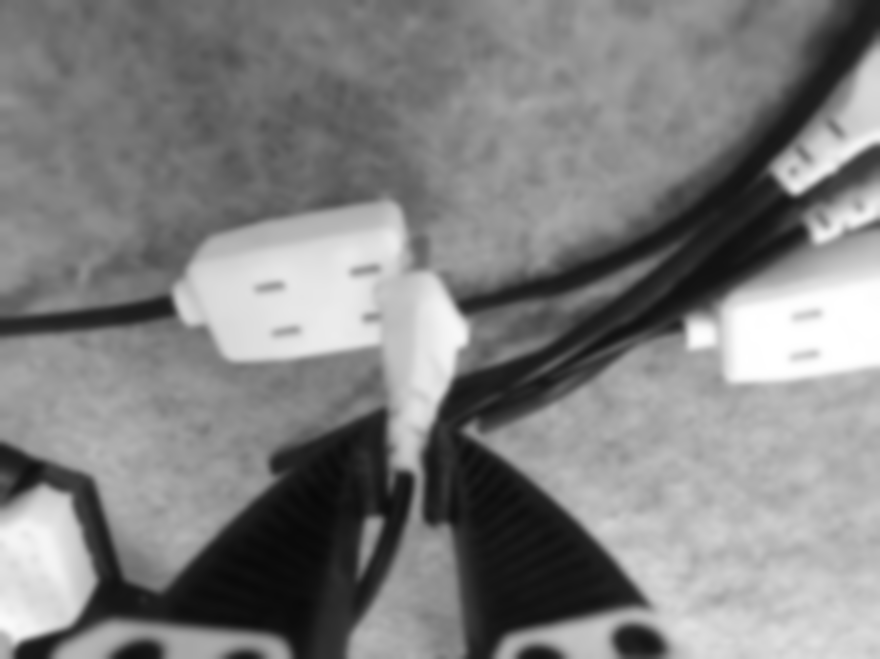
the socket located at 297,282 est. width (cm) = 3.4
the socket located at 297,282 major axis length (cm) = 5.8
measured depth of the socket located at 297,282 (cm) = 14.2
